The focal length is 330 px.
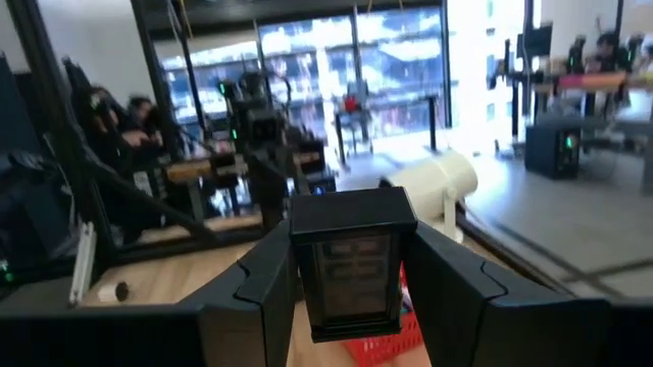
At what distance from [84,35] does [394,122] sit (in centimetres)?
353.7

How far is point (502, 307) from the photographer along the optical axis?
0.056m

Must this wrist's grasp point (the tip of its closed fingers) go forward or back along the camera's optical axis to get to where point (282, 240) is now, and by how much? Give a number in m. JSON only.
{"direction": "back", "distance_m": 0.021}

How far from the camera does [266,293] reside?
0.205ft

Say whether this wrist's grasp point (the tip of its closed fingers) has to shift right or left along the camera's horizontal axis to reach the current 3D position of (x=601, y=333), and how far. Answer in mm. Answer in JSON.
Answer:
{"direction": "right", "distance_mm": 21}

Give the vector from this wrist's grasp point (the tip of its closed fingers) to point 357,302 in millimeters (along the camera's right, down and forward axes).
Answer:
(1, 22, 2)

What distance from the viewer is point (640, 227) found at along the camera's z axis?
80.24 inches

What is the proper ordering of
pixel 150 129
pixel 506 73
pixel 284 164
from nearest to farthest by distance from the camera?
pixel 284 164, pixel 150 129, pixel 506 73

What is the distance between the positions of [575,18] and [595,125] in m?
1.343

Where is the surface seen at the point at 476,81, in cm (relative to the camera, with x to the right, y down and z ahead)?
(202.5, -132.3, 438.7)

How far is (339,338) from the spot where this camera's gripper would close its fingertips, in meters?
0.039

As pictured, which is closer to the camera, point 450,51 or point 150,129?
point 150,129

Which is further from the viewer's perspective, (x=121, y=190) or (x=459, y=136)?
(x=459, y=136)

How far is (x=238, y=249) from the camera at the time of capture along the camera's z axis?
707 millimetres

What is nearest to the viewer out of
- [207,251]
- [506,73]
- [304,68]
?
[207,251]

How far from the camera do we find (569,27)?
344.6 centimetres

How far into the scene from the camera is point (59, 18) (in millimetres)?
3155

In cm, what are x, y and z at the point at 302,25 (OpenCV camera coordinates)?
(-26.2, -184.3, 394.5)

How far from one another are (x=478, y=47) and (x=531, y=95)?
4.006 ft

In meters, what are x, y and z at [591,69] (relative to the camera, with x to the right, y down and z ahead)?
(2.424, -1.006, 2.984)

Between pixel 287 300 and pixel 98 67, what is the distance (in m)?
4.063

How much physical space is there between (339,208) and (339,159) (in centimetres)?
421.9

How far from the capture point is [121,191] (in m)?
0.664

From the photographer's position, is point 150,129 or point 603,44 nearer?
point 150,129

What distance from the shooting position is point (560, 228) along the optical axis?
84.30 inches

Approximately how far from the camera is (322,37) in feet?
13.163

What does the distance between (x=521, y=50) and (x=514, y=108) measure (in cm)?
63.4
